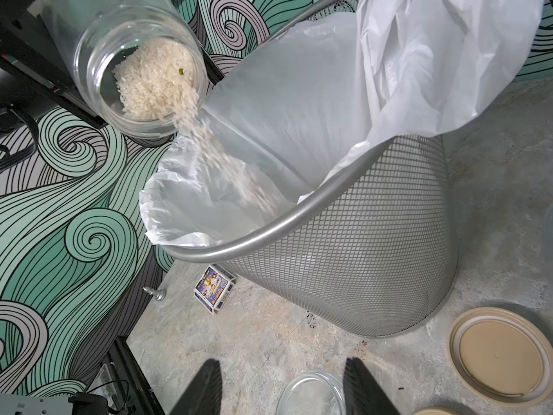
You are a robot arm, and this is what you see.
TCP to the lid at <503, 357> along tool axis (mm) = 117
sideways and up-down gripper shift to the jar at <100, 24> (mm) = left: 111, then up: 117
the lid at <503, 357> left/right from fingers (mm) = right: 221
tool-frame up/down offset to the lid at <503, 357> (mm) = down: 141
